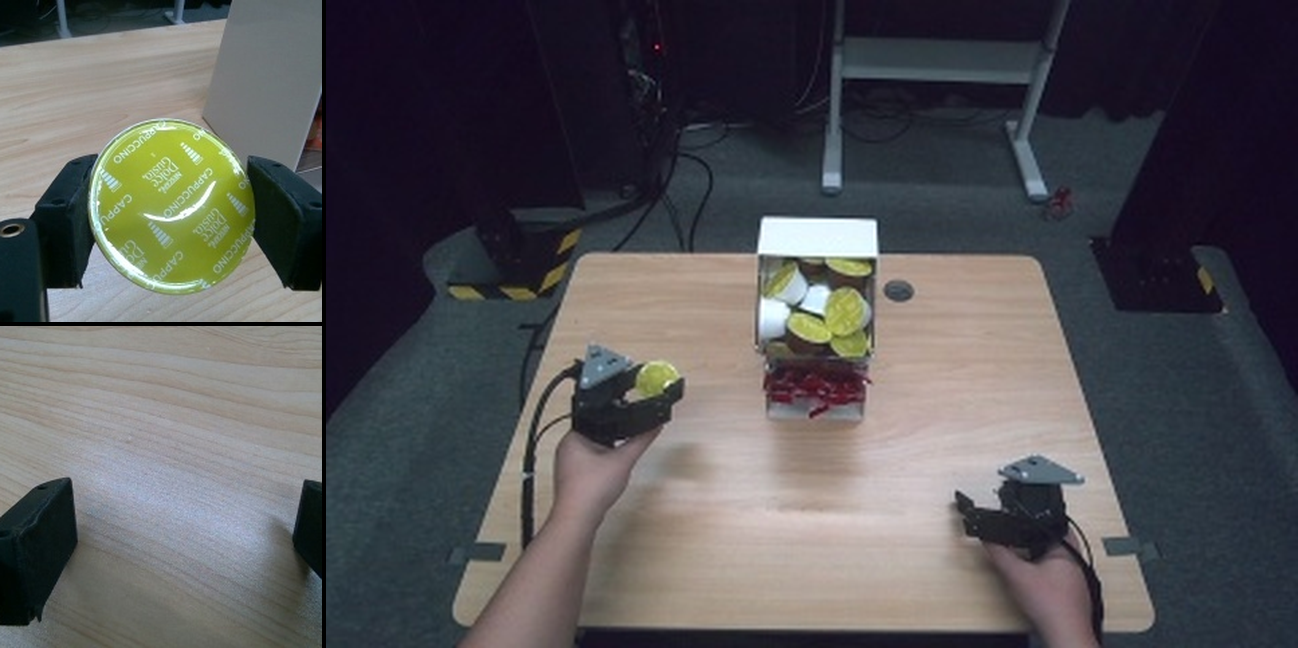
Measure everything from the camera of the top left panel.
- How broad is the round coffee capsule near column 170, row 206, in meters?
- roughly 0.046 meters
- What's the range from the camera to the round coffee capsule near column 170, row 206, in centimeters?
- The round coffee capsule near column 170, row 206 sits about 7.5 centimeters away.
